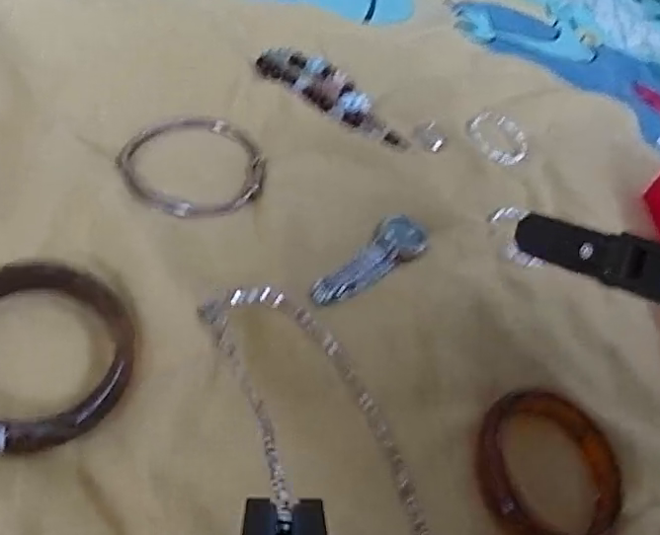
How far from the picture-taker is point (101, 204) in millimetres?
242

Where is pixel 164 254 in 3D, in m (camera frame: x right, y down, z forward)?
(-0.065, -0.006, 0.235)

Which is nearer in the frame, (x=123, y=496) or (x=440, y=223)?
(x=123, y=496)

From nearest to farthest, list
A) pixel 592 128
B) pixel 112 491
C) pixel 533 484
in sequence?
pixel 112 491
pixel 533 484
pixel 592 128

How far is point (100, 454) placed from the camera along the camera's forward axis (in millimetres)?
172

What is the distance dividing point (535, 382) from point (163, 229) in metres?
0.17

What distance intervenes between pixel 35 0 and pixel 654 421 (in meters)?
0.43

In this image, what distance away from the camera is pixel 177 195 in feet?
0.85

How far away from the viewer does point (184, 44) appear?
0.34 meters

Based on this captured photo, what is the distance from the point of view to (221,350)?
8.38 inches

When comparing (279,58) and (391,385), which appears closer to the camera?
(391,385)

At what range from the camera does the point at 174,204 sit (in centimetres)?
25.5

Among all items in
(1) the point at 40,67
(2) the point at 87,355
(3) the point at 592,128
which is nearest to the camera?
(2) the point at 87,355

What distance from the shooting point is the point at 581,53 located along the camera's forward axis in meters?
0.54

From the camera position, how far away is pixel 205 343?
212mm

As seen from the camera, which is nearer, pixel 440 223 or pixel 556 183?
pixel 440 223

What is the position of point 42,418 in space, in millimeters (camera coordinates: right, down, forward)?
(-91, 46, 173)

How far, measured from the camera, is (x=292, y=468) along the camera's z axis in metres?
0.19

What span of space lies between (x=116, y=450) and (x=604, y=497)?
0.20m

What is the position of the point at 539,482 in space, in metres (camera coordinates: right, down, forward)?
(0.085, 0.083, 0.221)

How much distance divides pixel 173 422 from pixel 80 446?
0.104ft

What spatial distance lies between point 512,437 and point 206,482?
12.6 centimetres

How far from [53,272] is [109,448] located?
75mm
